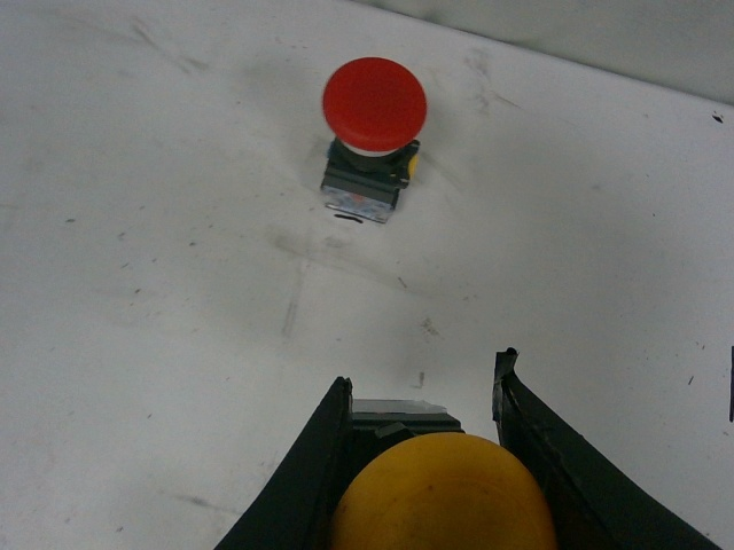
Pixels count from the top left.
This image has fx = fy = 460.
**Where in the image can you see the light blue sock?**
I can't tell, because I don't see any light blue sock.

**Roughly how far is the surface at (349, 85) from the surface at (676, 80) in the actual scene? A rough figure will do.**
211 mm

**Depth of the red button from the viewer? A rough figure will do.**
167 mm

